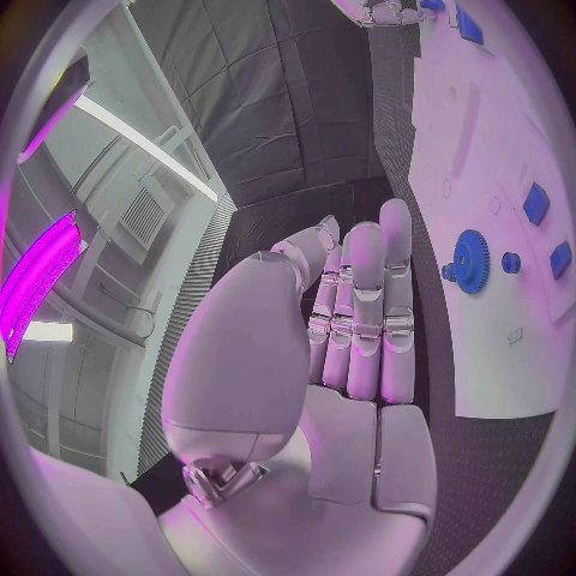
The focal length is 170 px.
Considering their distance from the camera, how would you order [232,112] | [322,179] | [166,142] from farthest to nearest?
1. [166,142]
2. [322,179]
3. [232,112]

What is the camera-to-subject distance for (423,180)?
0.697 ft

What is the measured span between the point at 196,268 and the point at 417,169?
4.837ft

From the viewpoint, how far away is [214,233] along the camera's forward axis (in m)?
1.350

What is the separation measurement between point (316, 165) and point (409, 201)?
915 millimetres

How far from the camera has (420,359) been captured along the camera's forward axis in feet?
1.662

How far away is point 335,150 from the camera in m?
0.918

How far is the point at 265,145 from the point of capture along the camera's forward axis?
0.949 m

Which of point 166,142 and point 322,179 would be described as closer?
point 322,179

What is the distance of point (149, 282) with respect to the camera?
56.97 inches

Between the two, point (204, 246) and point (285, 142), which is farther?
point (204, 246)

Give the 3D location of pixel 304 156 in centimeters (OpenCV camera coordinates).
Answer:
(9.5, -73.6, 98.3)

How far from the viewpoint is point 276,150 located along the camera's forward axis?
970 mm

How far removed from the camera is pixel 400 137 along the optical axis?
27.1 cm

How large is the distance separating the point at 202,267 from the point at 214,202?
2.562 feet

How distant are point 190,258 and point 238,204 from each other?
2.008ft

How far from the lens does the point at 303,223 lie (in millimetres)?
1014

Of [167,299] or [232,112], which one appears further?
[167,299]

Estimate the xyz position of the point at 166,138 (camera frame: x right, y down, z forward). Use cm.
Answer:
(-160.3, -155.5, 137.9)

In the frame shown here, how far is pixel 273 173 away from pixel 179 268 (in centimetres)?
112.9

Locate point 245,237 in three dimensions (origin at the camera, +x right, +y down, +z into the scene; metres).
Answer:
(-0.338, -0.313, 1.164)

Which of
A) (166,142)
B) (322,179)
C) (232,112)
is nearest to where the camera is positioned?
(232,112)

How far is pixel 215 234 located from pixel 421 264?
4.814 ft
